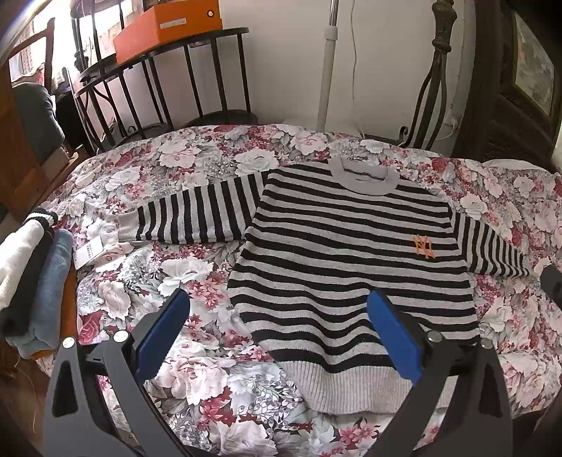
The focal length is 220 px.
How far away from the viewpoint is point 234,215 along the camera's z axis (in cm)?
39.5

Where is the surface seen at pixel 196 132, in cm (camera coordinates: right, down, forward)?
(-22.3, -27.1, 52.2)

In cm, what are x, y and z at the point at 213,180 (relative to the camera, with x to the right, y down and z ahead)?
(-13.9, -10.8, 44.3)

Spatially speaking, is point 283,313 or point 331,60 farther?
point 331,60

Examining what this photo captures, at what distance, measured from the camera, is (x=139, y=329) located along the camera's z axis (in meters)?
0.07

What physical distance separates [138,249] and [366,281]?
41.3 centimetres

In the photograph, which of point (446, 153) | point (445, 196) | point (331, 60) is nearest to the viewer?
point (445, 196)

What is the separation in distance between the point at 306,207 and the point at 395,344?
345 mm

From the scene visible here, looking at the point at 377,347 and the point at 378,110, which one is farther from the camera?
the point at 378,110

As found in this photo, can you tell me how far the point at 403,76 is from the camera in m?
0.57

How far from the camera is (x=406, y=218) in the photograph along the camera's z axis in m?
0.38

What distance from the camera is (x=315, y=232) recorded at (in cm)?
37.1

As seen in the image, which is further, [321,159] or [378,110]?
[378,110]

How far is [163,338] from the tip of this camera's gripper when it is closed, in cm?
7.5

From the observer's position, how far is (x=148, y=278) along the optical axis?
0.32m

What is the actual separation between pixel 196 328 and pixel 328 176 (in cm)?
37.9

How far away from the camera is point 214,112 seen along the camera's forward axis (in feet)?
2.90

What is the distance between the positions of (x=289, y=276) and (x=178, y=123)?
3.380ft

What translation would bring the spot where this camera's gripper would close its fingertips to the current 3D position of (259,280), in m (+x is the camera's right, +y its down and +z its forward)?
(-0.027, 0.039, 0.186)

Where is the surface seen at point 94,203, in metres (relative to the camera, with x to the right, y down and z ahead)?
(-0.432, -0.066, 0.371)

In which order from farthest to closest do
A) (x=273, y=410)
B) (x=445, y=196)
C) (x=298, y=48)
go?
(x=298, y=48) → (x=445, y=196) → (x=273, y=410)

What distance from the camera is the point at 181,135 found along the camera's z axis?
1.718 ft

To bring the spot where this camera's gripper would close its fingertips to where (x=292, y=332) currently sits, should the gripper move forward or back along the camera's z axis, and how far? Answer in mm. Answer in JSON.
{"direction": "forward", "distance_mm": 98}

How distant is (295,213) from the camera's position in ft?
1.30

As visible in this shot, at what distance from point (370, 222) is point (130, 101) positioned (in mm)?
919

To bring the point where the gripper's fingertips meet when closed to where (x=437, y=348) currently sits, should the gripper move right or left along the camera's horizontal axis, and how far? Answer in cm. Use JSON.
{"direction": "right", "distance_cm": 5.9}

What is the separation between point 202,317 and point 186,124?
92.4 cm
